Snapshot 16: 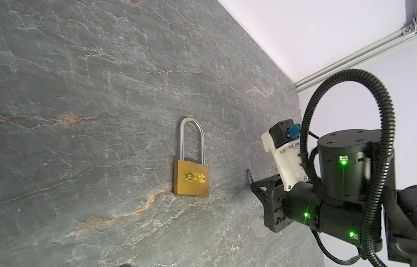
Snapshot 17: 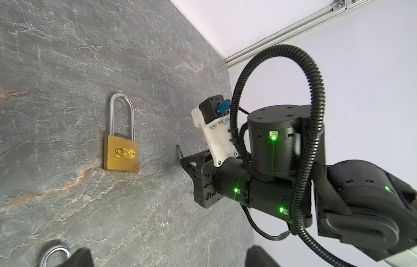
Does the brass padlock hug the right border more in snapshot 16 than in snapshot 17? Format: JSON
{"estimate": "yes"}
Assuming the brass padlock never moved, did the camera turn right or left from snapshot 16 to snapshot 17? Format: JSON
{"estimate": "right"}
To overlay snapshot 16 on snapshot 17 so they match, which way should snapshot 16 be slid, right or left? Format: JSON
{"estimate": "left"}
